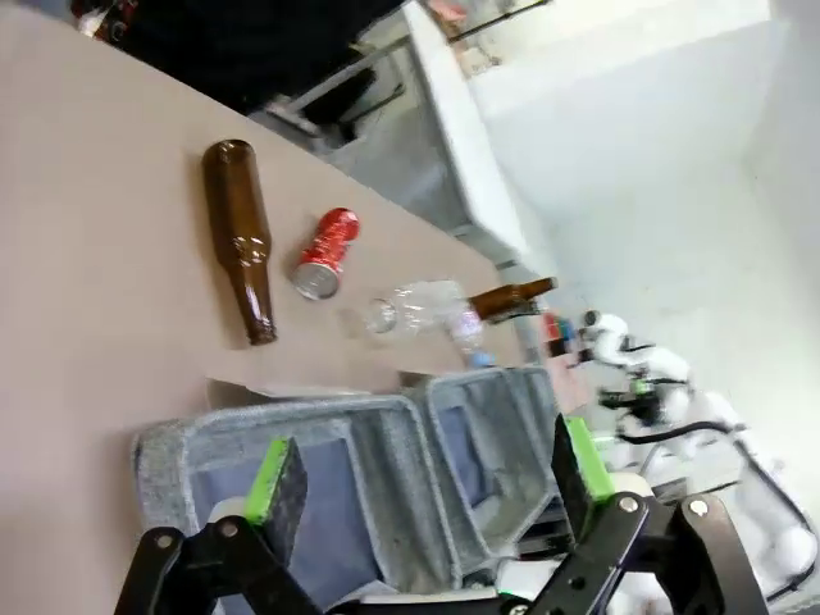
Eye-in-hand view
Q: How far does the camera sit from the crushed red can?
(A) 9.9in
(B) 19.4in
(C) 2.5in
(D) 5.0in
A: (B)
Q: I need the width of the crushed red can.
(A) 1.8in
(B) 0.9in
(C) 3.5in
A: (A)
